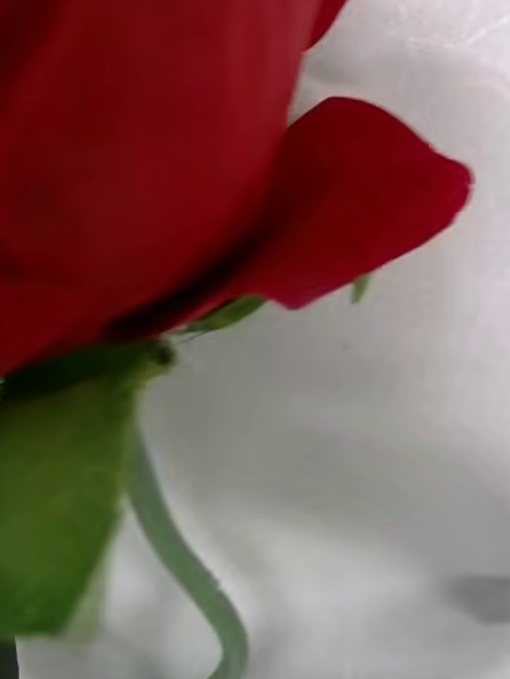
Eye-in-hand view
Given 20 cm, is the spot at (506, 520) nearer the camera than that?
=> Yes.
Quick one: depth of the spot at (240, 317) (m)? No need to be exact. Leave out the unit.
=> 0.09
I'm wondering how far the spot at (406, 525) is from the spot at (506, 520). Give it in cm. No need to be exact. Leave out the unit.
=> 2
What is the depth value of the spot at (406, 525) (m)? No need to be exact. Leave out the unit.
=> 0.10
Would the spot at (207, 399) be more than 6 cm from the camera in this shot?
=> Yes.
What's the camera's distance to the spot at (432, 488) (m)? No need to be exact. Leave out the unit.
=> 0.10
